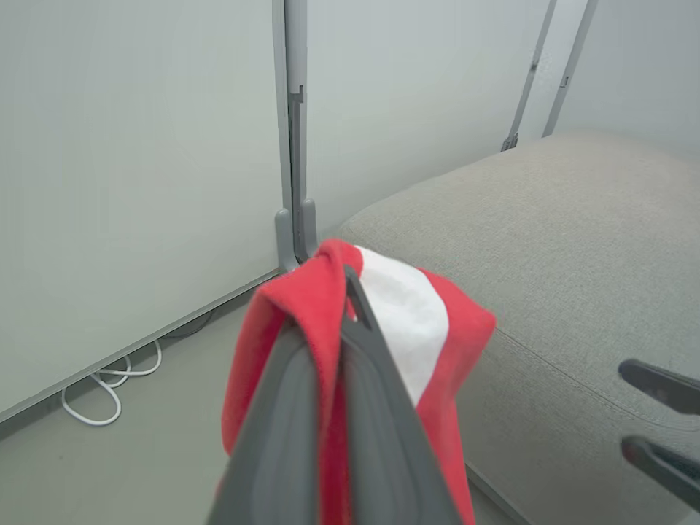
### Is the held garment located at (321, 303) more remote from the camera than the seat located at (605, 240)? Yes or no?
No.

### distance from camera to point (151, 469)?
It's about 0.583 m away.

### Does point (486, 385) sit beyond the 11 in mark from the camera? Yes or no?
Yes.

